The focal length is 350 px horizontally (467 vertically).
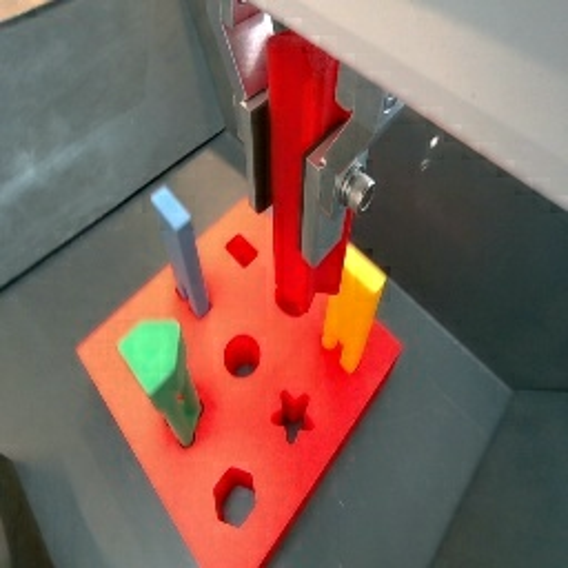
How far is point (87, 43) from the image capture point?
476 mm

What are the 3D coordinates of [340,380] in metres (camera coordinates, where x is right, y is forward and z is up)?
(0.060, 0.328, -0.069)

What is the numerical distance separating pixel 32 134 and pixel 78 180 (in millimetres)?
66

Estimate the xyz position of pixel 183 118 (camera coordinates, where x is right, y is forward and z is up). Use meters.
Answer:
(-0.149, 0.542, 0.195)

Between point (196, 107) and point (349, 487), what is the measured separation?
1.527ft

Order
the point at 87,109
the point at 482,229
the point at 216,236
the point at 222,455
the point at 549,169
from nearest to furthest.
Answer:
the point at 549,169
the point at 222,455
the point at 482,229
the point at 216,236
the point at 87,109

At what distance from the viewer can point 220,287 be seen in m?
0.38

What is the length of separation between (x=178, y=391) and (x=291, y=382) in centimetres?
12.0

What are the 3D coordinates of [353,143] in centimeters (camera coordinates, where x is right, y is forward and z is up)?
(2.5, 11.5, 3.5)

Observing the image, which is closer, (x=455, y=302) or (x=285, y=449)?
(x=285, y=449)

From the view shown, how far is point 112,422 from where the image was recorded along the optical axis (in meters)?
0.36

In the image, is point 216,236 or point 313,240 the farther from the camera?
point 216,236

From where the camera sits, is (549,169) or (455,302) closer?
(549,169)

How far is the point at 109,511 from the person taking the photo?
0.32 meters

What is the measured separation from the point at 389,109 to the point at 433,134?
0.26 m

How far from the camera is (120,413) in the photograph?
31.2cm

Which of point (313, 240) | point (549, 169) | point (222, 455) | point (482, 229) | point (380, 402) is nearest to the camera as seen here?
point (549, 169)

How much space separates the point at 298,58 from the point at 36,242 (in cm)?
46.3

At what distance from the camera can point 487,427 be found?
0.36 metres

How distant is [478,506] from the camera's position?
310 mm

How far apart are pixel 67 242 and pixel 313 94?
46.2cm

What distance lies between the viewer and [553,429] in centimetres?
31.7

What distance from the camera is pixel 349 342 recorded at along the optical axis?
306 mm
